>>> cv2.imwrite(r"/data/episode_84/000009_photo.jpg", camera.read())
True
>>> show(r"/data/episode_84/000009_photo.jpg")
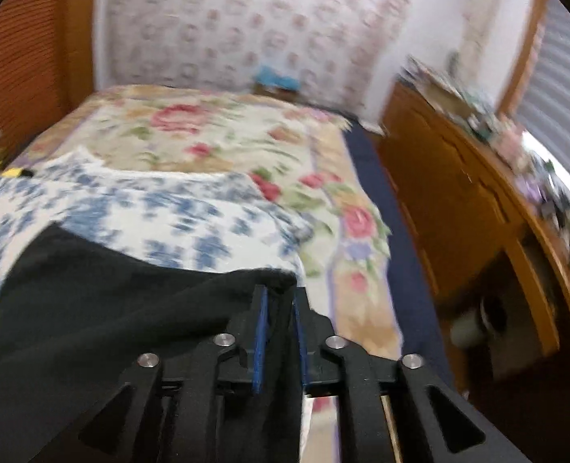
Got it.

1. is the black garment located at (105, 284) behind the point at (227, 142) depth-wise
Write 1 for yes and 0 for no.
0
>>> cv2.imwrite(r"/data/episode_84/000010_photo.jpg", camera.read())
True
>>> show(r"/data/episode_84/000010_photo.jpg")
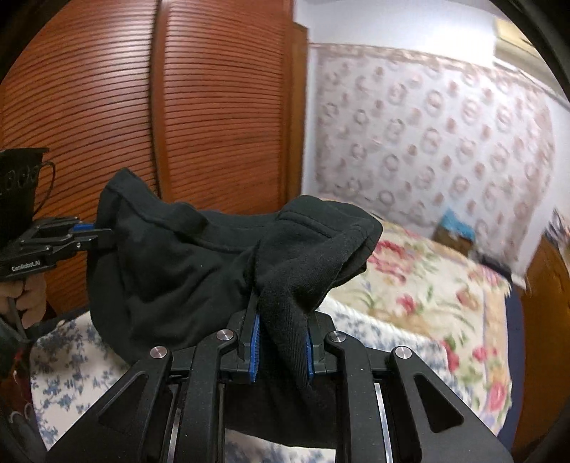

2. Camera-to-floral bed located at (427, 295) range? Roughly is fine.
705 mm
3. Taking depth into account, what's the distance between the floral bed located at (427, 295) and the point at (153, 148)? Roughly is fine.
1208 mm
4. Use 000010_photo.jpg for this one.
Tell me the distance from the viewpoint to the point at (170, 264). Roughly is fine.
143 mm
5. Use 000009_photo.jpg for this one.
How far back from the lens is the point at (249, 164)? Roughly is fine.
741 mm
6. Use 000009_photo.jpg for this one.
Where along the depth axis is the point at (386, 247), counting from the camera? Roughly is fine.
630 mm
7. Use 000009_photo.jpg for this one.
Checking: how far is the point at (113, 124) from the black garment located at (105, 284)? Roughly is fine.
981 mm
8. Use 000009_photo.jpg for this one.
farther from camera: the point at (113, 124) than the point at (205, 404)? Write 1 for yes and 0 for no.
1
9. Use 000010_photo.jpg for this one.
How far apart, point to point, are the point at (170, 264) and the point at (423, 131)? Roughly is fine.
1875 mm
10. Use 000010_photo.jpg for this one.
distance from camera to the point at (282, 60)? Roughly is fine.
878 mm
